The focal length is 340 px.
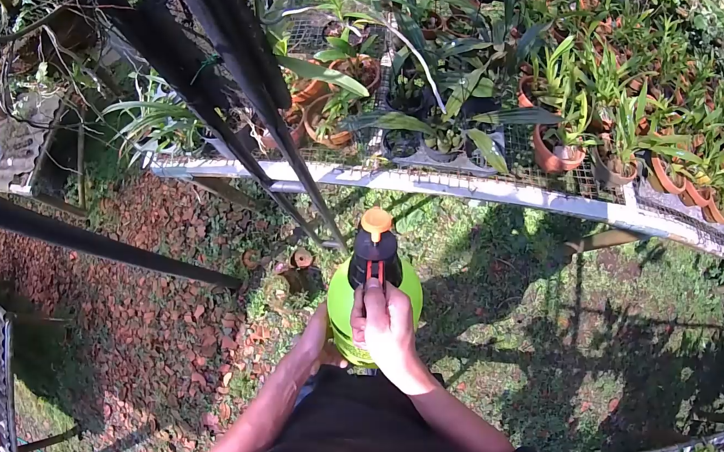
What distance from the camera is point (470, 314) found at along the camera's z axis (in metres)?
1.357

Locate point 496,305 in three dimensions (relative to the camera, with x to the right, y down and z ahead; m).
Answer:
(0.590, 0.335, 1.361)

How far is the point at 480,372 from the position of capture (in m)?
1.278

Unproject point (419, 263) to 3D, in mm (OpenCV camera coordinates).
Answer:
(246, 156, 1416)

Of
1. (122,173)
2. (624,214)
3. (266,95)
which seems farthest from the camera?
(122,173)

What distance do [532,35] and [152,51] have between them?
0.741m

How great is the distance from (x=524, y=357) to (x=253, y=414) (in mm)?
1270

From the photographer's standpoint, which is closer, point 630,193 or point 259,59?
point 259,59

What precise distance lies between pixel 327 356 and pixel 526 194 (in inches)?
23.71

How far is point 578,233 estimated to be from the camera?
4.593 ft

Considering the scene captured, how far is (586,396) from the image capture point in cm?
117.6

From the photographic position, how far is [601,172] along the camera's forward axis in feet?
2.309

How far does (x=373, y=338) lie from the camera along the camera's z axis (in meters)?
0.339

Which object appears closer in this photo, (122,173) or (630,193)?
(630,193)

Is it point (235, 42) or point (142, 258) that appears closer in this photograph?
point (235, 42)

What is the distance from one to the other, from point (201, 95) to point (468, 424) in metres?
0.532

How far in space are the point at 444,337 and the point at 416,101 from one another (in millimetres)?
959

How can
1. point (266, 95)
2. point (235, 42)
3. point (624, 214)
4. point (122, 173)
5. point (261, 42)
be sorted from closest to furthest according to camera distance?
1. point (235, 42)
2. point (261, 42)
3. point (266, 95)
4. point (624, 214)
5. point (122, 173)

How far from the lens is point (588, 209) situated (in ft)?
2.409

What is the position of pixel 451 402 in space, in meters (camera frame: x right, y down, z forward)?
(0.110, 0.205, 0.348)

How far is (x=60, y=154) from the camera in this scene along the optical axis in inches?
56.72

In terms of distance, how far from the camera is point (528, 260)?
1366mm

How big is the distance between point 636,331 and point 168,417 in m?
2.316
